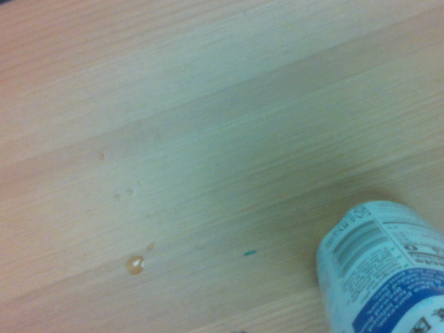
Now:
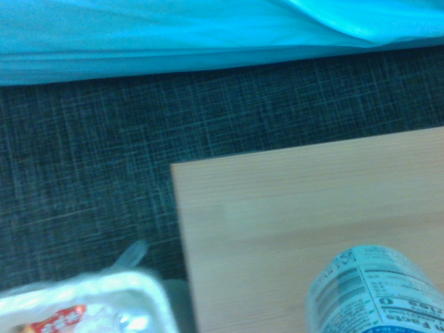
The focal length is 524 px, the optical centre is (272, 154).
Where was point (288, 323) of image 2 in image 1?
out of view
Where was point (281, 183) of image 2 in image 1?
out of view
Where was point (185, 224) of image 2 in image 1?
out of view
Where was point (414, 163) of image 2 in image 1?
[42, 104]
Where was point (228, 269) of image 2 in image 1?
out of view
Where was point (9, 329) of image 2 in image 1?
out of view
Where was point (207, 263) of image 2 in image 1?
out of view
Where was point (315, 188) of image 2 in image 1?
out of view
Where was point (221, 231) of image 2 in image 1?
out of view
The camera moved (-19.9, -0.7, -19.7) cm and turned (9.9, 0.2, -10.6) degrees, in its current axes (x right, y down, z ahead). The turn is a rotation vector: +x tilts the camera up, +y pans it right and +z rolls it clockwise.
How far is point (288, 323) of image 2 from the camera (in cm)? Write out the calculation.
Same point in image 1: out of view, so can't triangulate
Depth by eye: about 39.7 cm
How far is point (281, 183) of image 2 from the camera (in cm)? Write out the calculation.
Same point in image 1: out of view, so can't triangulate
Depth by eye: about 40.5 cm
